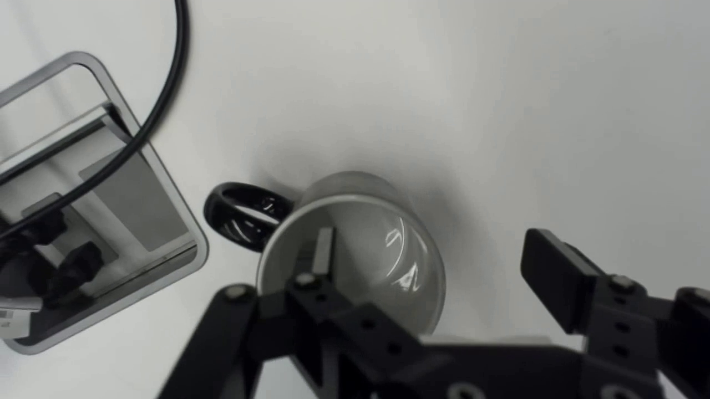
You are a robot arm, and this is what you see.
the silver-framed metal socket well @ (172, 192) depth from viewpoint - 26.8cm
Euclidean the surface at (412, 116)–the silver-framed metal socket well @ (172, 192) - 16.4cm
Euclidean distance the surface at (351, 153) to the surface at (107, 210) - 16.9cm
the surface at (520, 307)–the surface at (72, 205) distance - 31.2cm
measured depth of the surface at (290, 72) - 25.6cm
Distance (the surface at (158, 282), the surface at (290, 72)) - 16.6cm
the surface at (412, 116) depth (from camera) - 26.1cm
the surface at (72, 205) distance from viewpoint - 27.4cm
